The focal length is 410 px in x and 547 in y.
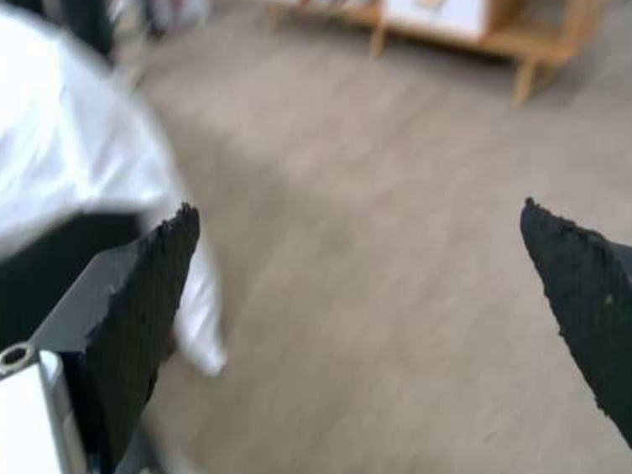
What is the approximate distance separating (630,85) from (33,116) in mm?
1837

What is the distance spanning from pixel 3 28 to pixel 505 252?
1072mm

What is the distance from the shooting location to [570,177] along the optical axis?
1.159 metres

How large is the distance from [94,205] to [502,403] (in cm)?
76.2

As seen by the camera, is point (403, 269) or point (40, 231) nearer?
point (40, 231)

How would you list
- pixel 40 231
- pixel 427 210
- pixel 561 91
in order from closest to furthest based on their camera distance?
pixel 40 231 < pixel 427 210 < pixel 561 91

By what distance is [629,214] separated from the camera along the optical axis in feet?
3.389

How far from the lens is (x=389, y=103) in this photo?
1.592 m

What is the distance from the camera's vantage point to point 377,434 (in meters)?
0.751

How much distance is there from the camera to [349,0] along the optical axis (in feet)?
6.329

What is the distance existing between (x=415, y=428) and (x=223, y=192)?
0.843 metres

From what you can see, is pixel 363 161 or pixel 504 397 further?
pixel 363 161

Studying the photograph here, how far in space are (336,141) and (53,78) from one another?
93.0 cm

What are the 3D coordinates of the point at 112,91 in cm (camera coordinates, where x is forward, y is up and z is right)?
(76.2, 20.3, -37.3)

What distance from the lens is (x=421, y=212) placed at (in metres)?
1.138

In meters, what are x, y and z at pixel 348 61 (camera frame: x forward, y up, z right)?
(1.913, 0.622, 0.158)

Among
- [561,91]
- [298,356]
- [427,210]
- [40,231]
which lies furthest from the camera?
[561,91]

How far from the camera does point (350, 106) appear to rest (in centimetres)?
161.2

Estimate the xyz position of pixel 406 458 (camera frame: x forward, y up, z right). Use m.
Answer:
(0.716, -0.290, 0.160)

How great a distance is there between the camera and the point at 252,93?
1823 millimetres

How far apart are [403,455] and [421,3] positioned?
54.17 inches

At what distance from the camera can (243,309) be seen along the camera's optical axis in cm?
99.3

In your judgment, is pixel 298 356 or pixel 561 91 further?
pixel 561 91
